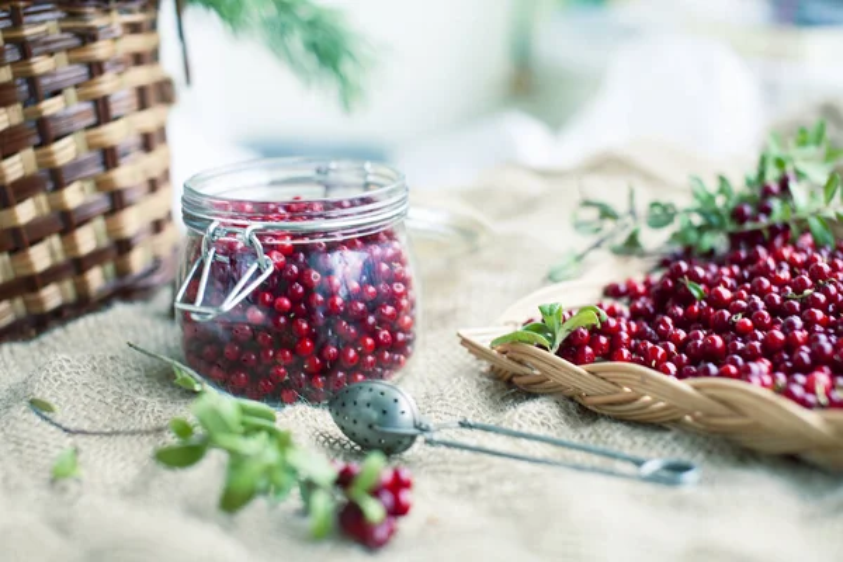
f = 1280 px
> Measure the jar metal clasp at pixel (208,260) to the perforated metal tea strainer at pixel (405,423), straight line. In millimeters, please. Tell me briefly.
108 mm or so.
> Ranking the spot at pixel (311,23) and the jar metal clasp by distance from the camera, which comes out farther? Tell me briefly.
It would be the spot at pixel (311,23).
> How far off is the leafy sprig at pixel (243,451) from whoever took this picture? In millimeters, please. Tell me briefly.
Estimated at 455 mm.
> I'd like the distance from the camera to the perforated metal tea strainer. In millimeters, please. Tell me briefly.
504 mm.
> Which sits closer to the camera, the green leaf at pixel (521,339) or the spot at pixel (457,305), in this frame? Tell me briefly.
The green leaf at pixel (521,339) is closest.
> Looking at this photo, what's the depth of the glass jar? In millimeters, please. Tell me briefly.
Roughly 538 mm from the viewpoint.
